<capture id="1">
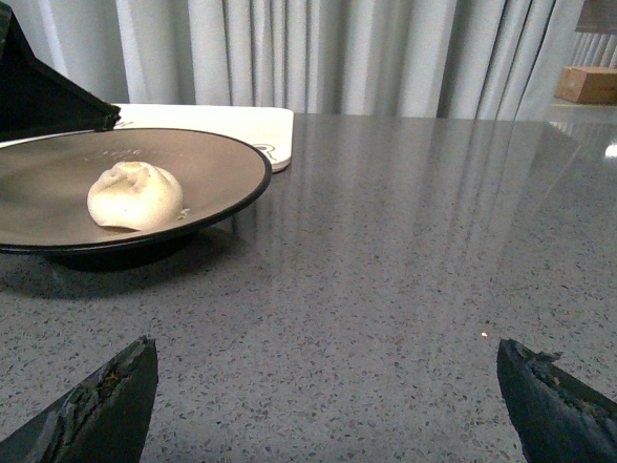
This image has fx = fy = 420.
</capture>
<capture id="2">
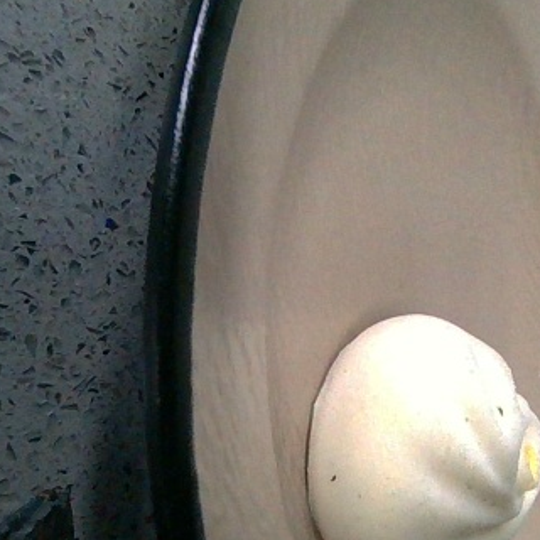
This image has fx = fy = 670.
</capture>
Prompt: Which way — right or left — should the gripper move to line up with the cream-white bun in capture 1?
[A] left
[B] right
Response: [A] left

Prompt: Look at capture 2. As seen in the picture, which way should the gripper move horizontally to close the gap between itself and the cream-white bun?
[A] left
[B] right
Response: [B] right

